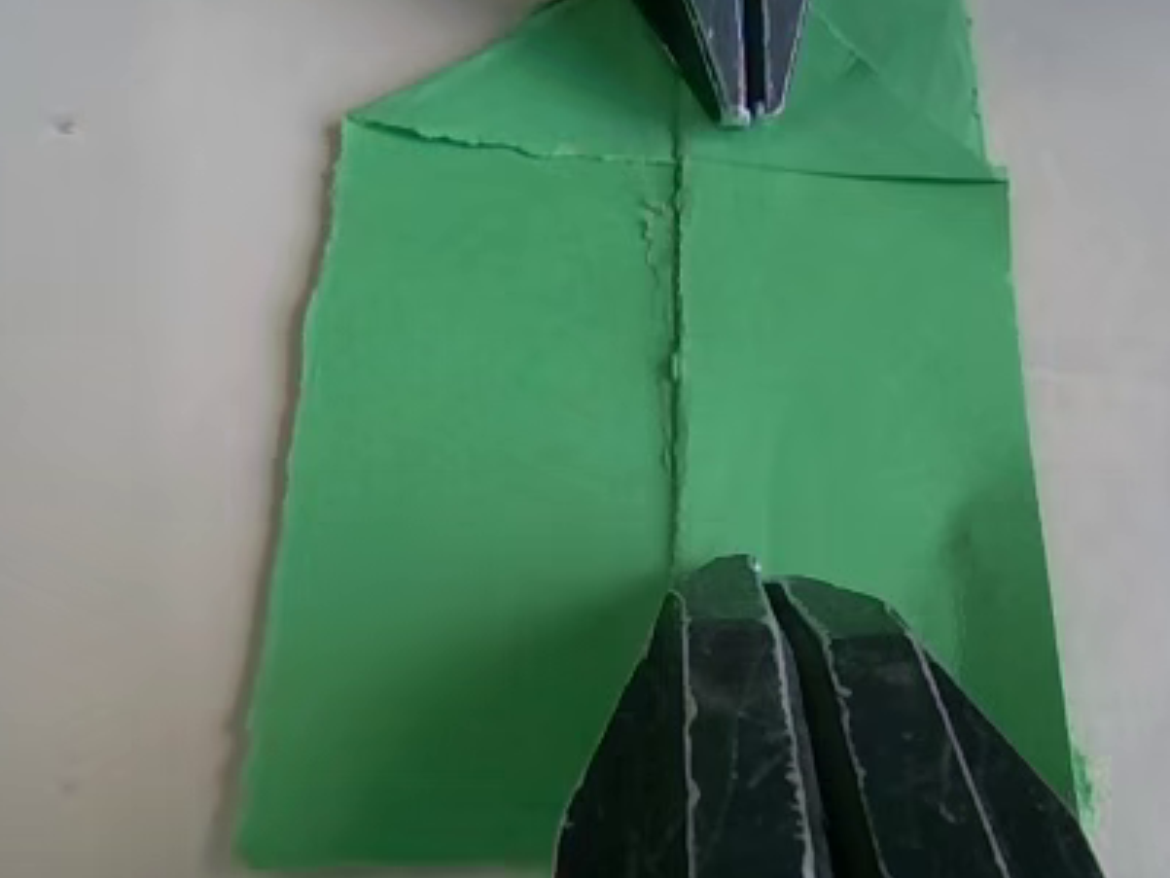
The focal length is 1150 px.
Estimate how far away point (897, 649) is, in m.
0.079
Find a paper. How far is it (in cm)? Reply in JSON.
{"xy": [628, 342], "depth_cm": 12.0}
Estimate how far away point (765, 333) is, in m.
0.123
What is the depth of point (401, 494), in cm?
11.1
